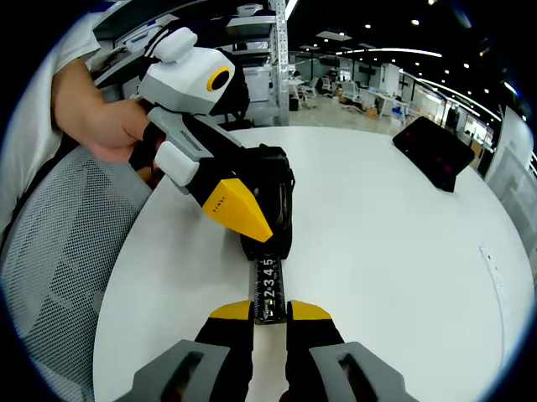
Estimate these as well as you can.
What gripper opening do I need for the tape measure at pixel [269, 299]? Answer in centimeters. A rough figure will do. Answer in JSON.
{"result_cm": 2}

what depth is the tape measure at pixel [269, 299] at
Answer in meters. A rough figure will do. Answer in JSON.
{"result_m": 0.12}

